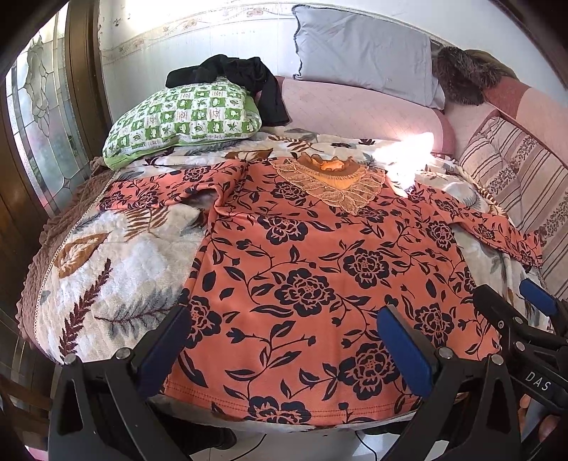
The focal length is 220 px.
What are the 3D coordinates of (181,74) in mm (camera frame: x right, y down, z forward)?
(-325, -542, 479)

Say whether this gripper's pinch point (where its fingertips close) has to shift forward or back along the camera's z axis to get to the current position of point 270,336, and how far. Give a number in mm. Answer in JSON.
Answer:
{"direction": "forward", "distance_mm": 101}

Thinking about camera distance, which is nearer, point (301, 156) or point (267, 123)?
point (301, 156)

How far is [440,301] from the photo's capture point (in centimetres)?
25.7

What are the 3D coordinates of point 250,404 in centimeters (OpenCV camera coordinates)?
(-3.5, 17.3, 18.6)

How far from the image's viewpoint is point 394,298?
0.265 meters

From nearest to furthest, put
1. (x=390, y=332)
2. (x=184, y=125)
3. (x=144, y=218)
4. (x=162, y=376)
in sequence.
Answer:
(x=162, y=376), (x=390, y=332), (x=144, y=218), (x=184, y=125)

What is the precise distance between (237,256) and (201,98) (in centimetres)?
49.2

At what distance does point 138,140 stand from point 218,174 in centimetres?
32.7

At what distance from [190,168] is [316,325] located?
45.1 centimetres

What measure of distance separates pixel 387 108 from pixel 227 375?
0.854 meters

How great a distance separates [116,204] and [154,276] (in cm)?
27.6

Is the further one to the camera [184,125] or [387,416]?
[184,125]

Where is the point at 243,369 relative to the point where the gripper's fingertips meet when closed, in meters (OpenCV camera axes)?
(-0.043, 0.104, 0.078)

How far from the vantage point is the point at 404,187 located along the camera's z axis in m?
0.467

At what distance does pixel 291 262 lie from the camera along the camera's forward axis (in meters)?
0.305

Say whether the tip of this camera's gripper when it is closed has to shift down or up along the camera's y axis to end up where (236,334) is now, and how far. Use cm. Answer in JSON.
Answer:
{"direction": "down", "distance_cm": 7.0}

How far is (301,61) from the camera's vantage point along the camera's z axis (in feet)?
1.924

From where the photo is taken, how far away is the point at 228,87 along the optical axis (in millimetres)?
527

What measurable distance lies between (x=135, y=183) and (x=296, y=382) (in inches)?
22.35

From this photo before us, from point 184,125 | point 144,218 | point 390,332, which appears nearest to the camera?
point 390,332

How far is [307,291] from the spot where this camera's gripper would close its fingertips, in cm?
15.0

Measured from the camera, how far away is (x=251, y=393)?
0.194 metres

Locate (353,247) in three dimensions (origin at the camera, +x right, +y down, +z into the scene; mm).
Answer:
(108, 6, 324)

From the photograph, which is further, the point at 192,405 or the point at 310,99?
the point at 310,99

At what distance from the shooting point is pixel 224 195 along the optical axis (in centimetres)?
36.0

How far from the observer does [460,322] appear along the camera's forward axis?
23.1 cm
